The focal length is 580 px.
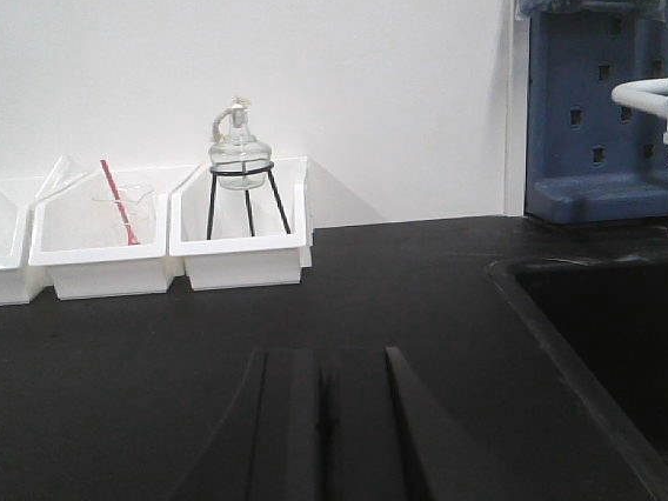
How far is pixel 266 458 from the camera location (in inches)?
3.22

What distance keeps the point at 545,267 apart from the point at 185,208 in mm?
422

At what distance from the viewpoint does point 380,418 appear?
9.4 centimetres

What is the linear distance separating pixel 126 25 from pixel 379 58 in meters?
0.345

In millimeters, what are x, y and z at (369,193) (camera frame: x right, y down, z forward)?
(54, -85, 867)

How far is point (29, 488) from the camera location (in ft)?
1.265

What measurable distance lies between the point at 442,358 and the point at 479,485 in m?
0.443

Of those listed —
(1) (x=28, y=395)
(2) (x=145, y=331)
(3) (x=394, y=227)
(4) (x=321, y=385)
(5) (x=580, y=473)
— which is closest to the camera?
(4) (x=321, y=385)

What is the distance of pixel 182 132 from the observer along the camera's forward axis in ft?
2.721

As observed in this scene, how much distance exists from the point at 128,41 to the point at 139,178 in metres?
0.188

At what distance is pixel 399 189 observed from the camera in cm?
86.6

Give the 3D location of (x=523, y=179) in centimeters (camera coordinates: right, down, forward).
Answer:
(27.6, -10.4, 85.0)

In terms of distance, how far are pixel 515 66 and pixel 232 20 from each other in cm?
39.1

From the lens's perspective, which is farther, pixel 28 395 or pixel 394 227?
pixel 394 227

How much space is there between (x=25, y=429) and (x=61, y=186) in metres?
0.406

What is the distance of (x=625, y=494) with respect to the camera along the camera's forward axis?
34.5 cm

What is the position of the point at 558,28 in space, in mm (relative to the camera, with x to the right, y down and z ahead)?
(292, -290, 763)

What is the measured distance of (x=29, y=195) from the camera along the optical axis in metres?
0.846

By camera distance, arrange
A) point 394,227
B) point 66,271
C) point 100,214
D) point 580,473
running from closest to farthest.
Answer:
point 580,473, point 66,271, point 100,214, point 394,227

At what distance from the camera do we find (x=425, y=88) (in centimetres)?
81.6

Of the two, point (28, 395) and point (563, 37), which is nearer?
point (28, 395)

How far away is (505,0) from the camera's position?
30.73 inches
